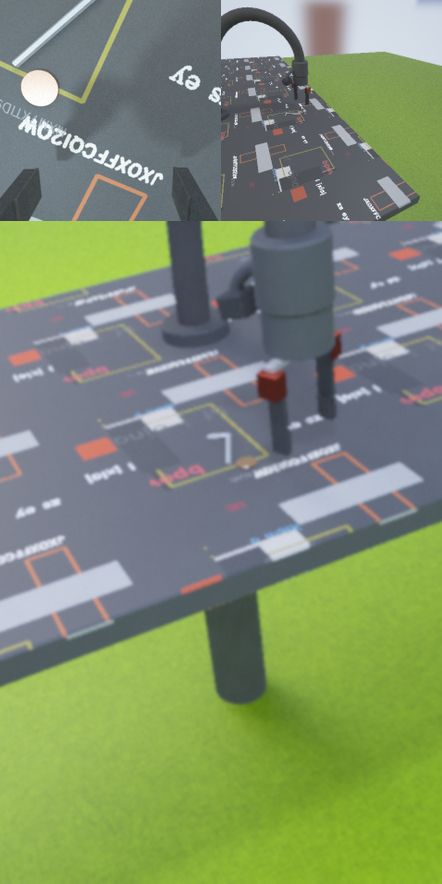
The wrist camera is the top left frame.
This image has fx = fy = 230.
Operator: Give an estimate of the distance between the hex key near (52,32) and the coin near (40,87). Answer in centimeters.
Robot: 3.2 cm.
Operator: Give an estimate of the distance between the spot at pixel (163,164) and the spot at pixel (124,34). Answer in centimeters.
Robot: 8.6 cm.
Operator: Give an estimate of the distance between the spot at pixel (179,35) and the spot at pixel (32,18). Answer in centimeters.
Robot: 8.3 cm.
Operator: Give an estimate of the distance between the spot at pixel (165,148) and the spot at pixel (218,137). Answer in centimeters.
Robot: 3.5 cm.
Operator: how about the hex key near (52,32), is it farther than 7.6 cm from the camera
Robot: Yes.
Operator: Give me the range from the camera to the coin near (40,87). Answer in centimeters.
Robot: 13.6 cm.
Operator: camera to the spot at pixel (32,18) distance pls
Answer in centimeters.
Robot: 12.9 cm.
